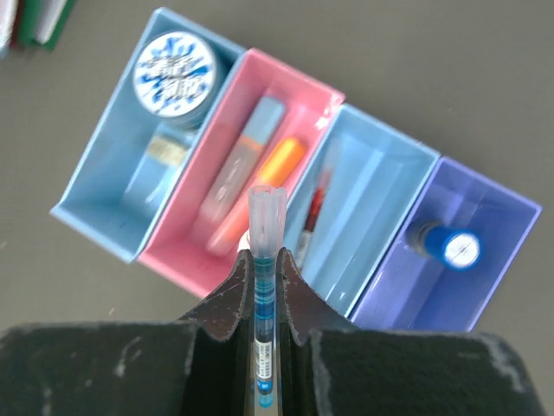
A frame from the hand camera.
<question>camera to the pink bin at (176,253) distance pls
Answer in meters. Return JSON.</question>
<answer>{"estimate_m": 0.268}</answer>
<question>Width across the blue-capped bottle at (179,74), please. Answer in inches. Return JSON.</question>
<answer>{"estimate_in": 2.4}</answer>
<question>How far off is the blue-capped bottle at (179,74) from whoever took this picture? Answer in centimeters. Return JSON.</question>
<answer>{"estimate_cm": 23.3}</answer>
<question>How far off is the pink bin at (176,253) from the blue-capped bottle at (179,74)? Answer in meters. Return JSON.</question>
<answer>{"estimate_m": 0.133}</answer>
